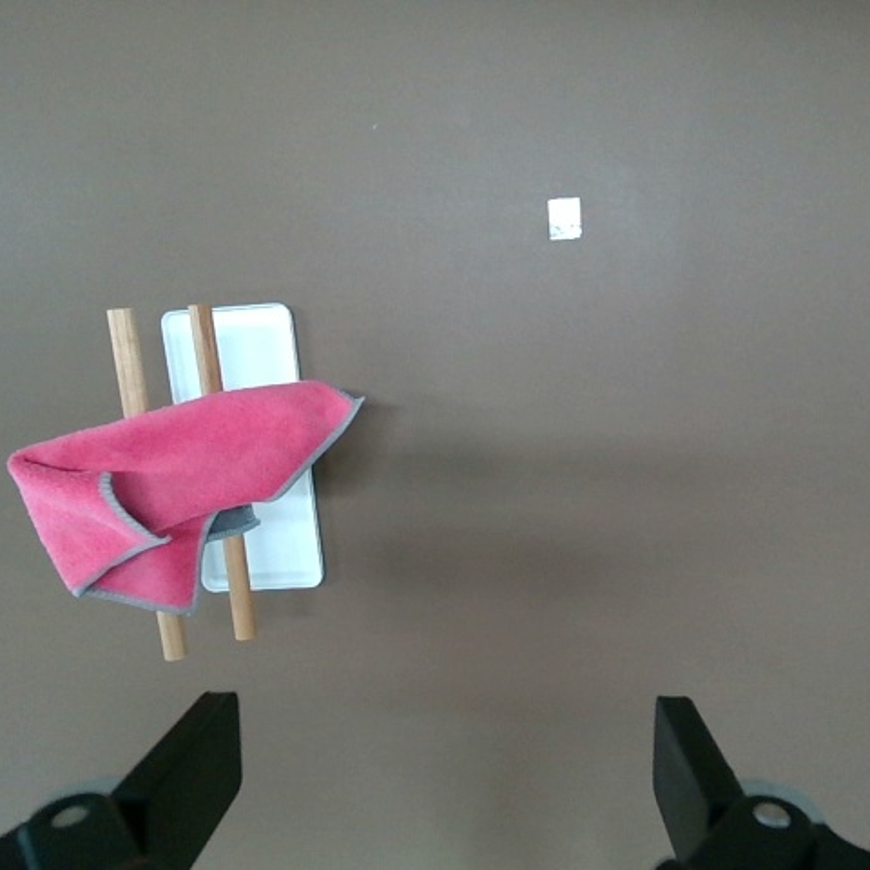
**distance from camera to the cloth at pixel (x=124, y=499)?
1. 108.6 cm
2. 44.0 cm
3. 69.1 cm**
2.

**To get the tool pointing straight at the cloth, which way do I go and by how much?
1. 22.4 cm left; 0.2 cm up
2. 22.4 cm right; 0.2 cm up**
1.

